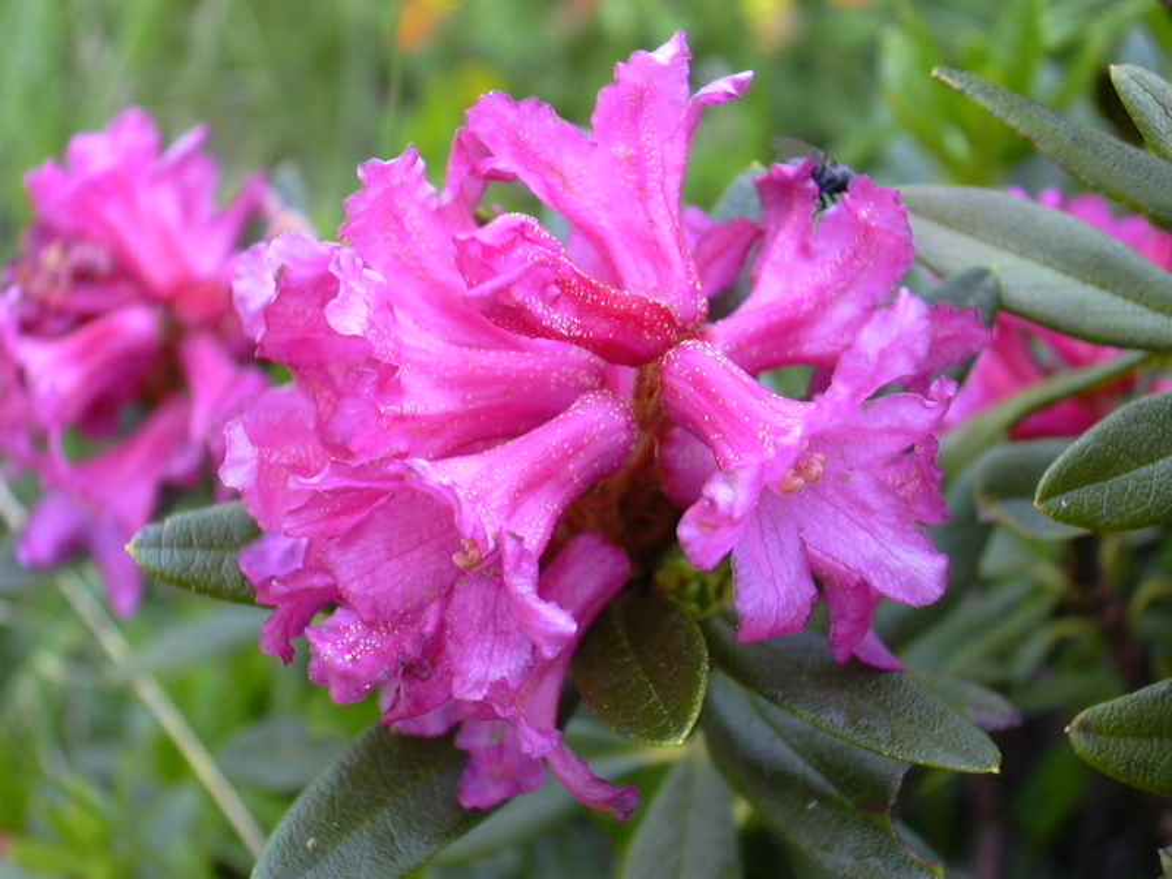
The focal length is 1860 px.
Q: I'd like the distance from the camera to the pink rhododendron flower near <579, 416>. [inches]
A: 4.8 inches
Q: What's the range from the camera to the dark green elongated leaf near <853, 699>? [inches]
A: 4.8 inches
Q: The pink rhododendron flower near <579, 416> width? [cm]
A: 5.0 centimeters
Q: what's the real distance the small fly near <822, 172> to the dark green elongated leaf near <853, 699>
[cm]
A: 3.7 centimeters
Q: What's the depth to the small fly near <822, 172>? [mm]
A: 131 millimeters
